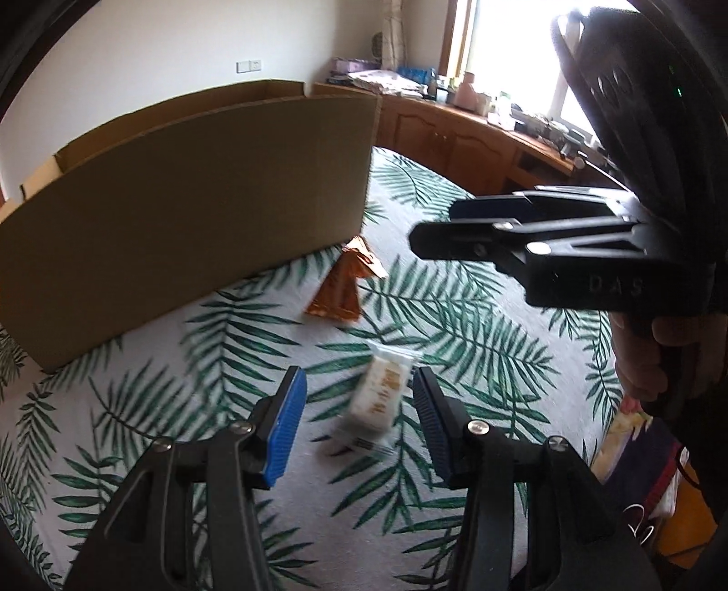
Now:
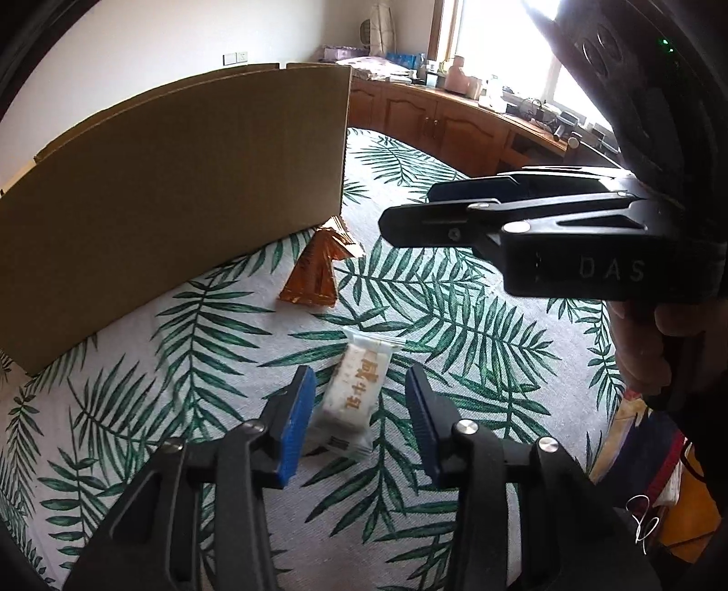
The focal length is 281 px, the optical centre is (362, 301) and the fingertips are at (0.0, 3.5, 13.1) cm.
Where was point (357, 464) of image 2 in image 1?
[379, 463]
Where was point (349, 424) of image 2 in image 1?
[374, 427]
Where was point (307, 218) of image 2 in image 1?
[331, 237]
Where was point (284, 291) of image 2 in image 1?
[311, 305]
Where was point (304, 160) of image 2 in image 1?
[332, 183]
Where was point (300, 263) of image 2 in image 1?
[328, 280]
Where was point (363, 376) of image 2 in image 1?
[387, 384]
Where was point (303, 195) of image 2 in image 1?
[327, 215]
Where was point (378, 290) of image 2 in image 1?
[397, 307]
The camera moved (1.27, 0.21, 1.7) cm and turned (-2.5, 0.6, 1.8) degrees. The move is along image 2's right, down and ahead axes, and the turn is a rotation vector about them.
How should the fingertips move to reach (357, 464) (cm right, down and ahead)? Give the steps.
Same point in image 1: (379, 463)
Lens distortion: too large to triangulate
Depth: about 11.8 cm
Right of the camera: about -0.2 cm
Down from the camera: about 7.8 cm
Offset = (right, down, depth) - fingertips = (-0.2, 7.8, 11.8) - (0.0, 3.5, 13.1) = (-0.2, 4.3, -1.3) cm
If I closed now, would that point be between the fingertips? no
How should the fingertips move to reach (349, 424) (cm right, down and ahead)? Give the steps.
Same point in image 1: (374, 427)
Lens distortion: too large to triangulate
Depth: about 11.8 cm
Right of the camera: about -0.6 cm
Down from the camera: about 5.6 cm
Offset = (right, down, depth) - fingertips = (-0.6, 5.6, 11.8) - (0.0, 3.5, 13.1) = (-0.6, 2.1, -1.3) cm
If I closed now, would that point be between the fingertips? maybe
